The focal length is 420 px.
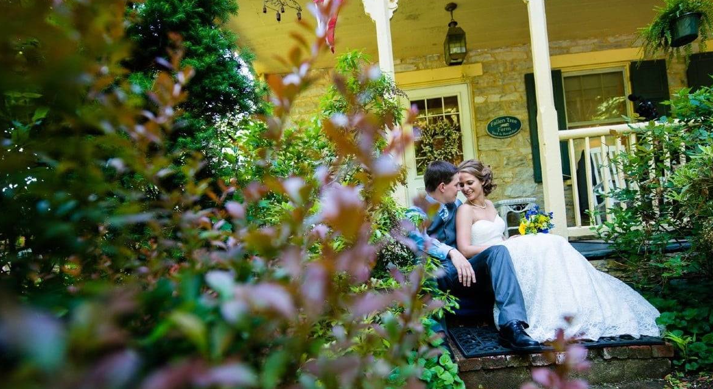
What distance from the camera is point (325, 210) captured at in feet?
1.77

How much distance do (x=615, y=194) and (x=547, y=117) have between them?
0.94m

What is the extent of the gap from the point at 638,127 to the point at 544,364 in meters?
1.94

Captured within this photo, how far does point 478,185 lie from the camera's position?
124 inches

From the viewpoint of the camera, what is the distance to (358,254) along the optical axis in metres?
0.52

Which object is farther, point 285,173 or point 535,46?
point 535,46

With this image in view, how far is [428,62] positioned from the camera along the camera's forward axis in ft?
20.6

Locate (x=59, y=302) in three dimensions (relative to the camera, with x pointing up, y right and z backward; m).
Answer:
(-0.12, -0.34, -0.50)

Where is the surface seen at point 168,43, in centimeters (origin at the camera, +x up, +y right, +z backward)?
(92, -114, -259)

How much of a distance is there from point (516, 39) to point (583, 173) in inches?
88.5

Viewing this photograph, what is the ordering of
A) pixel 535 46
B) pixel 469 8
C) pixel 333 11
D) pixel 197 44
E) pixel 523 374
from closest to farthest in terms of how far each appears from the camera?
pixel 333 11 → pixel 523 374 → pixel 197 44 → pixel 535 46 → pixel 469 8

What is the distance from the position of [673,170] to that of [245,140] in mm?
2842

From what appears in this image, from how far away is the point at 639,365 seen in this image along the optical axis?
2.29 meters

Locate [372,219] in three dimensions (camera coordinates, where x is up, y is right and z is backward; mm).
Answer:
(-81, 54, -1354)

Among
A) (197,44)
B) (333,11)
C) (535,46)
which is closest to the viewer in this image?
(333,11)

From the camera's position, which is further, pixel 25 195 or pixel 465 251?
pixel 465 251

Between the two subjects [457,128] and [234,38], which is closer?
[234,38]

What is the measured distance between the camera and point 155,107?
97.2 inches

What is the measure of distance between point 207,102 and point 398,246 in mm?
1530

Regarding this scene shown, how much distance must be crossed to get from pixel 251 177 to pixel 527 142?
5.07m

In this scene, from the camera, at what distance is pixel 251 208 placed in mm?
2147

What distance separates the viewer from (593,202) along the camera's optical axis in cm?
382

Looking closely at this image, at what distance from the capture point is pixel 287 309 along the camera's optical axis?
33cm
